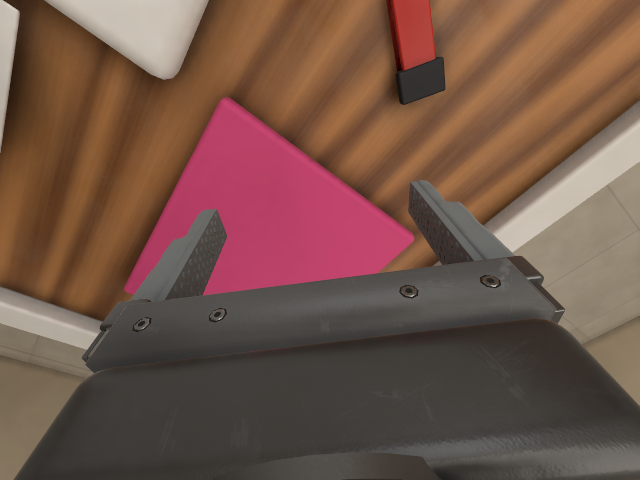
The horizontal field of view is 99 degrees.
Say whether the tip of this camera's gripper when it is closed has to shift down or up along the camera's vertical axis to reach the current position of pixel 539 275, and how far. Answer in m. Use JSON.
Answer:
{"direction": "down", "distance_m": 0.029}

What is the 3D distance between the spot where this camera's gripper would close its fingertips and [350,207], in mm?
137

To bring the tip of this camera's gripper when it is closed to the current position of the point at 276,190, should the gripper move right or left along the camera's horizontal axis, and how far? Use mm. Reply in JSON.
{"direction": "left", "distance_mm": 41}

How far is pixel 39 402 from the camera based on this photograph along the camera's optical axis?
1.536 meters

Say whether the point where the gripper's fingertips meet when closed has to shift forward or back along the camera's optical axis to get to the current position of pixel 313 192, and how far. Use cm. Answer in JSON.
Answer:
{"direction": "forward", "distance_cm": 12.0}

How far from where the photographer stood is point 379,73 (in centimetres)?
24.1

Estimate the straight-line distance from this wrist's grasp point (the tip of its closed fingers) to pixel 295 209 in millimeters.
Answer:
133

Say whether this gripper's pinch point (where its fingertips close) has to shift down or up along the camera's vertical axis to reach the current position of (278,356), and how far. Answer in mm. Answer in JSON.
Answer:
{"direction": "down", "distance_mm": 43}

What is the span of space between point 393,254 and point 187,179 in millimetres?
241

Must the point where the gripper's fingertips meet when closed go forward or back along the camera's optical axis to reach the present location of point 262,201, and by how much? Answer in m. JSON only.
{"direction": "forward", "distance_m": 0.123}

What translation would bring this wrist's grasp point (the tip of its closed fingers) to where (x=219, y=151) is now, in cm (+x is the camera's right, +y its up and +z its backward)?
(-9.0, 6.5, -9.3)

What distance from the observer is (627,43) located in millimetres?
236

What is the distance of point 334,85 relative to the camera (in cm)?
24.5

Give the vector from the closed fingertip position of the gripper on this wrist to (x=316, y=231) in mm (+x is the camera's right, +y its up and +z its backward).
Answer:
(-1, -8, -147)

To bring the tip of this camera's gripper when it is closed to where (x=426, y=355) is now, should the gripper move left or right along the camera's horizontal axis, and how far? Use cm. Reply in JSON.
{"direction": "right", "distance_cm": 2.5}

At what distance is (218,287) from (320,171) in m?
0.200

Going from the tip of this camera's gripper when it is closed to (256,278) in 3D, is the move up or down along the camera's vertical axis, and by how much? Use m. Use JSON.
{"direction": "down", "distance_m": 0.066}

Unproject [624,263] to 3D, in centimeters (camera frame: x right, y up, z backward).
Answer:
(151.7, -11.7, -136.9)

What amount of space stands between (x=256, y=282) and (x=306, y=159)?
17.0 centimetres

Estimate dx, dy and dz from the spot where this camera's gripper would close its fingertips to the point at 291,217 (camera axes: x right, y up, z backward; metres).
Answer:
(-0.028, 0.007, -0.135)
